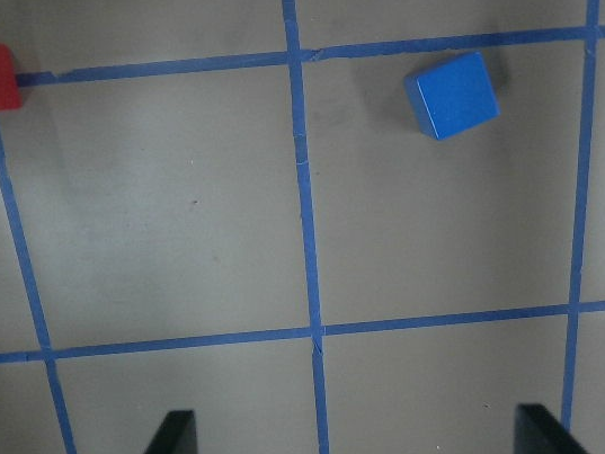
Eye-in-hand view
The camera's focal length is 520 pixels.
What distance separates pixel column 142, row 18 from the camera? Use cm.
I'd say 40.6 centimeters.

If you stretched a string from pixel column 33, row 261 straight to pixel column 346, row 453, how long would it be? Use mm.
Somewhere around 343 millimeters.

